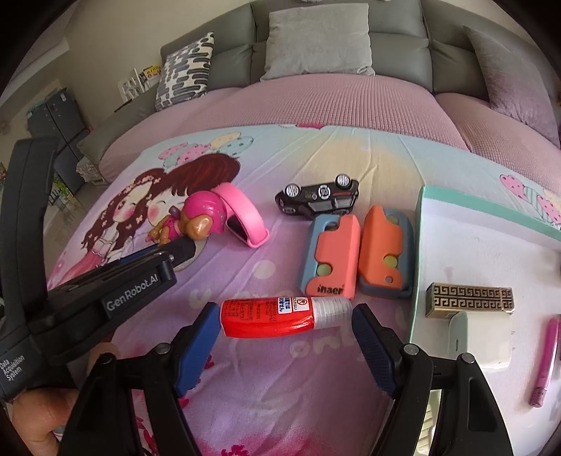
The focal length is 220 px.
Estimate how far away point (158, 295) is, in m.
0.090
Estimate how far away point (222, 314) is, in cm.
11.3
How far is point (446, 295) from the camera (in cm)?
11.0
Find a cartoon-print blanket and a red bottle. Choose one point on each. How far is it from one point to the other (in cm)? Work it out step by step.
Cartoon-print blanket: at (304, 395), depth ≈ 11.5 cm
Red bottle: at (259, 317), depth ≈ 11.2 cm
Gap across the image ≈ 6.3 cm
Depth gap = 11.5 − 11.2 = 0.3 cm
Straight-line distance = √(gap across the image² + depth gap²) = √(6.3² + 0.3²) = 6.3 cm
